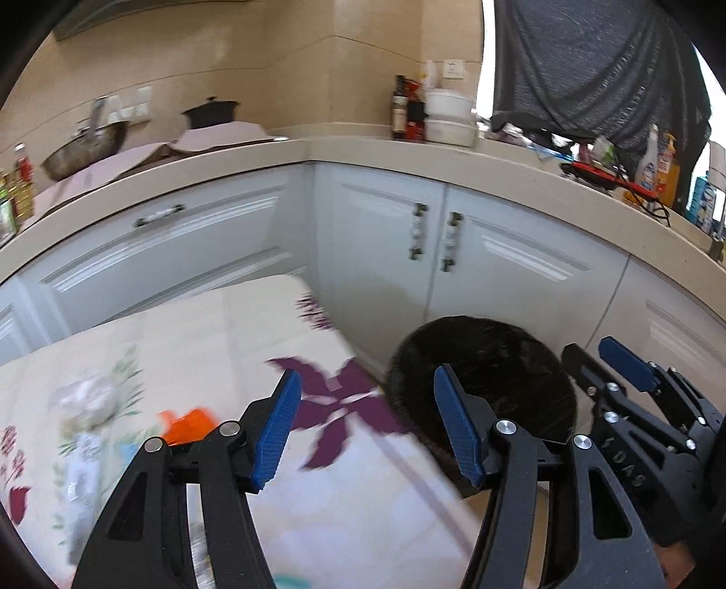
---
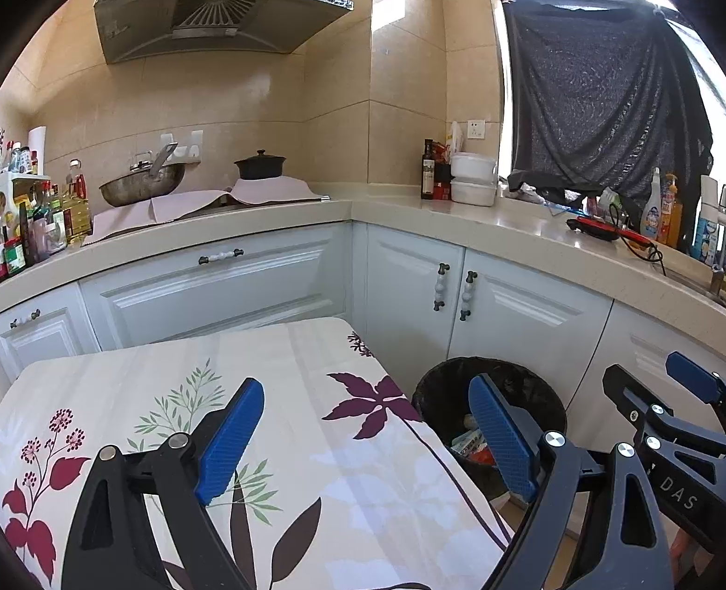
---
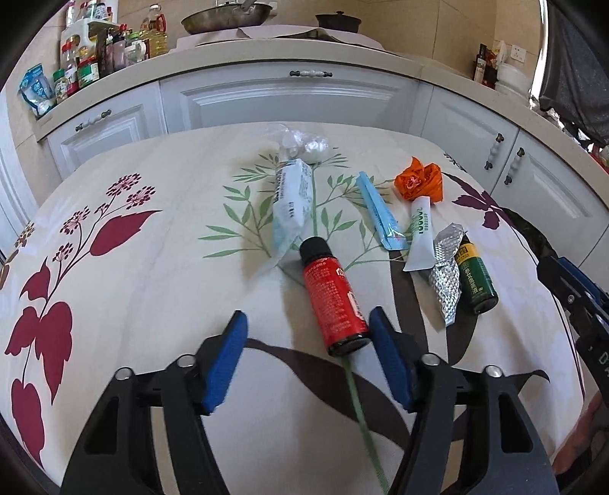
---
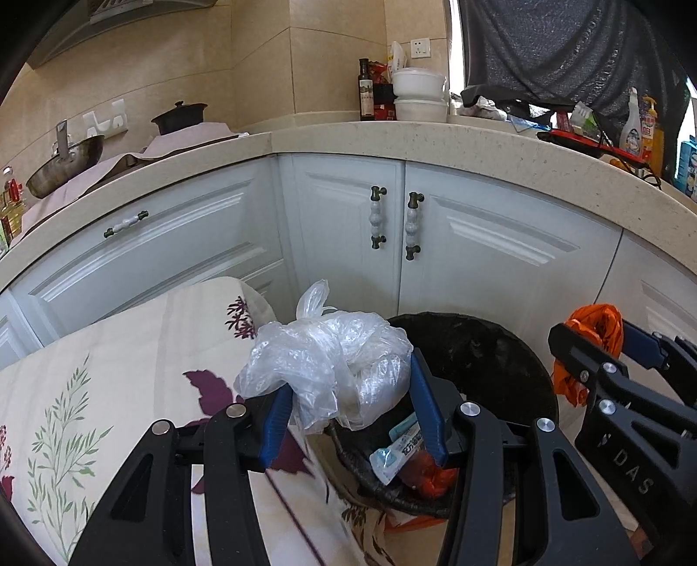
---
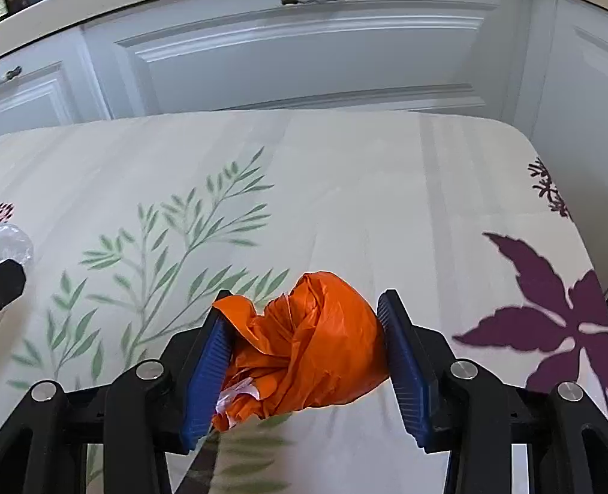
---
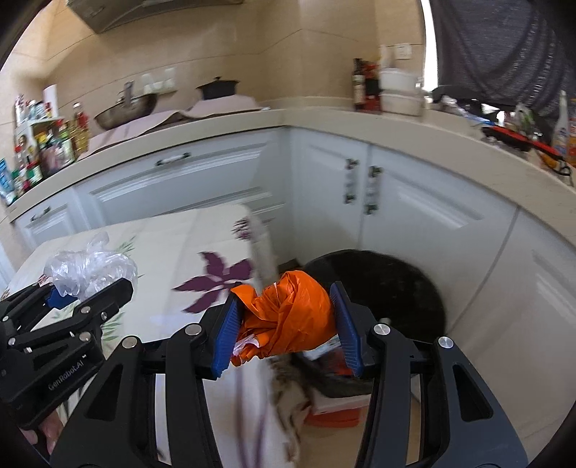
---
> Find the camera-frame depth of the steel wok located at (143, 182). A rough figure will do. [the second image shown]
577 millimetres
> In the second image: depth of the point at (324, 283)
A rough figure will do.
890 millimetres
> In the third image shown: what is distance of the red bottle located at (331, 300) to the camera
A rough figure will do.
115 millimetres
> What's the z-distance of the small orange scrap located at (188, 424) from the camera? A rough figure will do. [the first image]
151 millimetres
